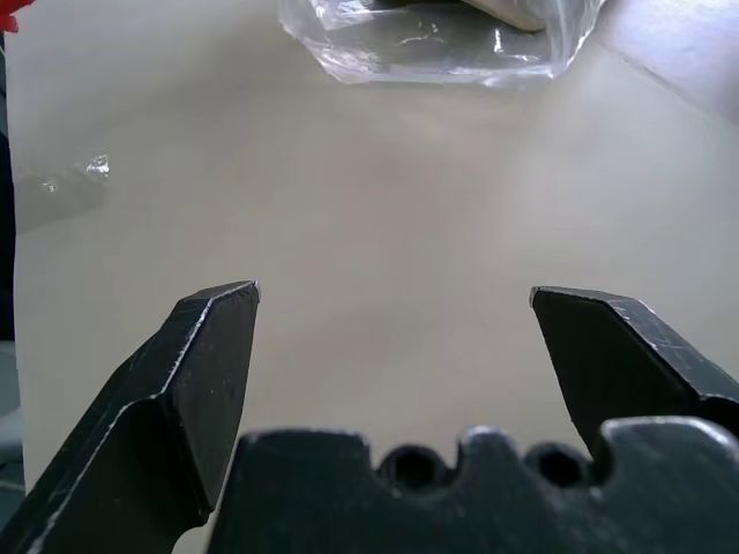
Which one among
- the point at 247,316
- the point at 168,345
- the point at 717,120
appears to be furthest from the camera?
the point at 717,120

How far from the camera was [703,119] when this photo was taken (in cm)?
24.1

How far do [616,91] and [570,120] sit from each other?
0.041m

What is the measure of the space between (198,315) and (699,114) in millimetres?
285

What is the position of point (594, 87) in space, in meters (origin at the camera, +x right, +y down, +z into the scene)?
(0.134, -0.110, 0.262)

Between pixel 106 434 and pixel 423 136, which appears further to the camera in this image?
pixel 423 136

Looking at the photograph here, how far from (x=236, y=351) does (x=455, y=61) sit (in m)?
0.259

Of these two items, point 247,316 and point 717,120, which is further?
point 717,120

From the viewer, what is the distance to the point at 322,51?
0.299 meters

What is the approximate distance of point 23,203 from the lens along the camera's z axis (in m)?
0.237

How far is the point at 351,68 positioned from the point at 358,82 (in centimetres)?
1.6

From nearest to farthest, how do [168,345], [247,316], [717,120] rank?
[168,345], [247,316], [717,120]

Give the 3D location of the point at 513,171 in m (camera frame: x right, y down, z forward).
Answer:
(0.074, -0.052, 0.225)

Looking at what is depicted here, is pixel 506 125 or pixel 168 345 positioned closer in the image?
pixel 168 345

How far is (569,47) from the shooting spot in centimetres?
28.2

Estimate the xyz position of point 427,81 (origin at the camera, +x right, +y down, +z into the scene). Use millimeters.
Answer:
(39, -118, 273)

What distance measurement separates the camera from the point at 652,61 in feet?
0.895

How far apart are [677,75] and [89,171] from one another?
0.341 metres

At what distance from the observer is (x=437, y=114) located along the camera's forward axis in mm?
255

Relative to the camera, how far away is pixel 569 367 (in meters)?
0.088

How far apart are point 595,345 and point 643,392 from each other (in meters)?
0.012

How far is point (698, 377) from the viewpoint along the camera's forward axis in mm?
60

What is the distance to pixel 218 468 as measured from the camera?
2.76 inches
